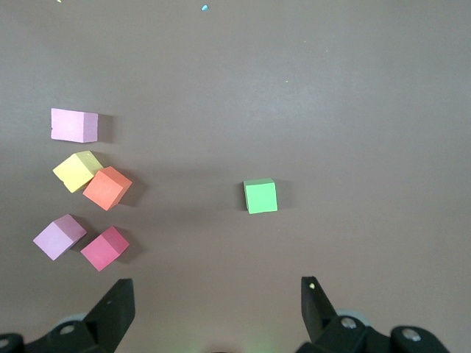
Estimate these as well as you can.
Operator: If the pink block @ x=76, y=126 were dragged vertically to the bottom of the photo, would the bottom-right quarter contain it?
Robot: no
Operator: Using screen coordinates where y increases downward, is the dy needed to move a cursor from the pink block @ x=76, y=126 to the lilac-pink block @ x=64, y=232 positive or negative?
Robot: positive
Operator: Should a centred tool travel away from or towards the right side of the frame to grab the orange block @ x=107, y=187?
Robot: away from
